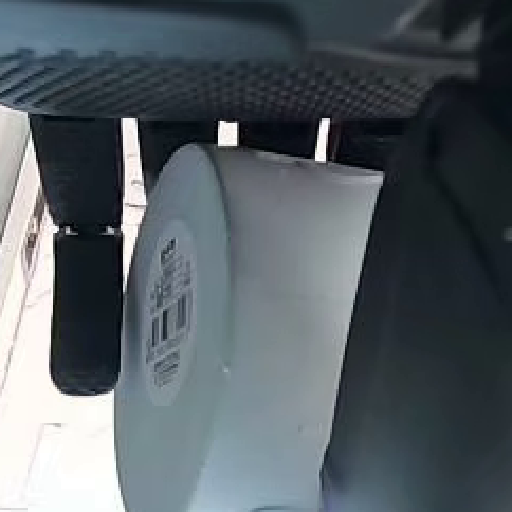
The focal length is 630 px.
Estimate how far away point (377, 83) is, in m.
0.08
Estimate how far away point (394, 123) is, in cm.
11.7
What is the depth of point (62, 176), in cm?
13.0
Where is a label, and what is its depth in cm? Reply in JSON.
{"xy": [170, 282], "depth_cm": 10.8}
